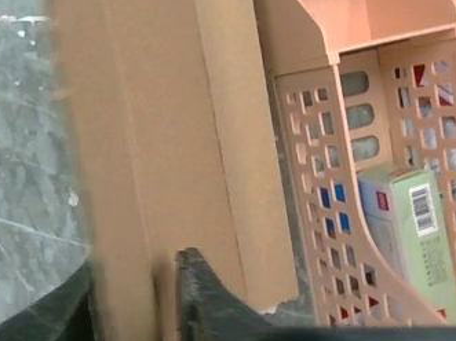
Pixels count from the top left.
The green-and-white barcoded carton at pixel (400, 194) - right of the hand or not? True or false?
True.

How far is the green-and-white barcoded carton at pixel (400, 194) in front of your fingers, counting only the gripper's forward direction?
Approx. 13.3 cm.

